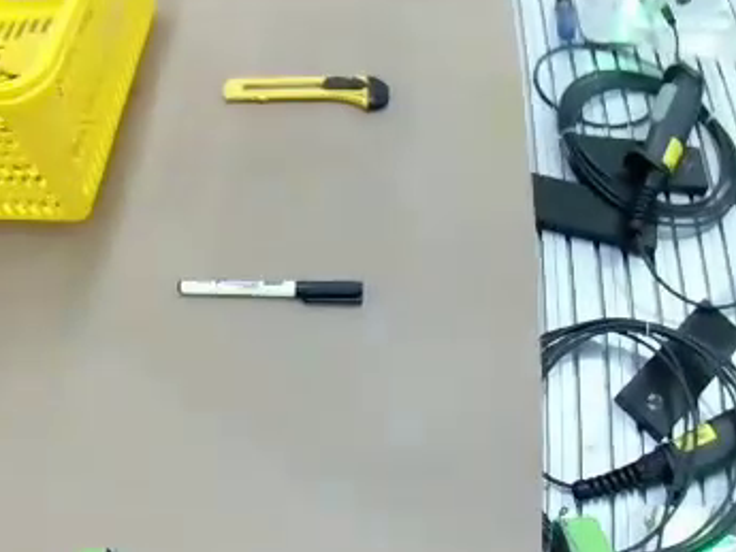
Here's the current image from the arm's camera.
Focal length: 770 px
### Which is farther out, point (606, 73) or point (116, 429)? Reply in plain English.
Probably point (606, 73).

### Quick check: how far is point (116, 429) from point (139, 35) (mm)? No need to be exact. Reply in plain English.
About 373 millimetres apart.

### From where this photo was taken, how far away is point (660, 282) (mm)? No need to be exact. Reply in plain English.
727 millimetres from the camera.

